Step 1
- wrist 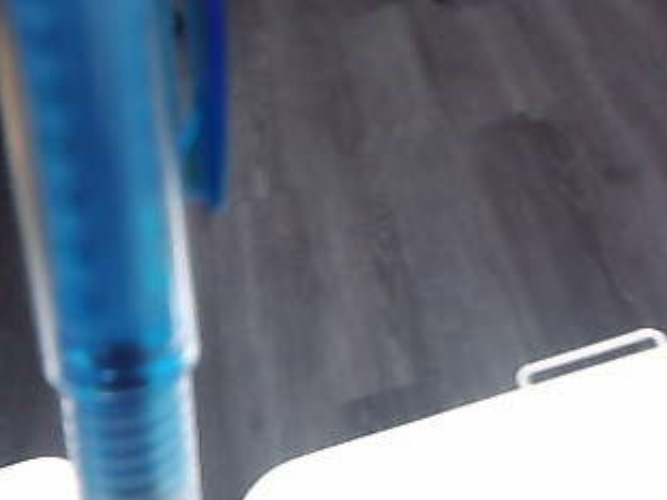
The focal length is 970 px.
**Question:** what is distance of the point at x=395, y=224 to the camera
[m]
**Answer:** 1.72 m.

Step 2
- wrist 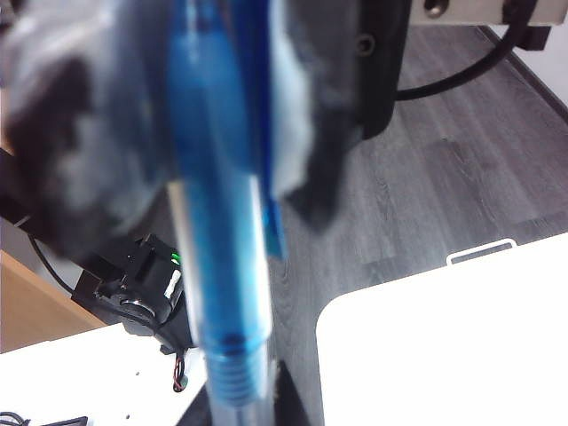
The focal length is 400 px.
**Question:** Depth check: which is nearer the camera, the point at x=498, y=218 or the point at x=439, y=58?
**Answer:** The point at x=498, y=218.

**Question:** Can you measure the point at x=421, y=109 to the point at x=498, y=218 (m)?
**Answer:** 0.77 m.

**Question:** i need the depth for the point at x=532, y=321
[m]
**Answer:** 0.44 m.

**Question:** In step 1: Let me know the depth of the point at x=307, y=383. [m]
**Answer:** 1.52 m.

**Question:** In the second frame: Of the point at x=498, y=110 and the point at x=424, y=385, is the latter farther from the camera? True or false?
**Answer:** False.

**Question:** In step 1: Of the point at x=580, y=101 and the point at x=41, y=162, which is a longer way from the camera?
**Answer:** The point at x=580, y=101.

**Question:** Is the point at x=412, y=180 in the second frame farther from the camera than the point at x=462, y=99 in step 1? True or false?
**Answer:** False.

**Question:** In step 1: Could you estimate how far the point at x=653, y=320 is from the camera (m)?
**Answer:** 1.42 m.

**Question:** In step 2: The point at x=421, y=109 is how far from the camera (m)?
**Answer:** 1.92 m.

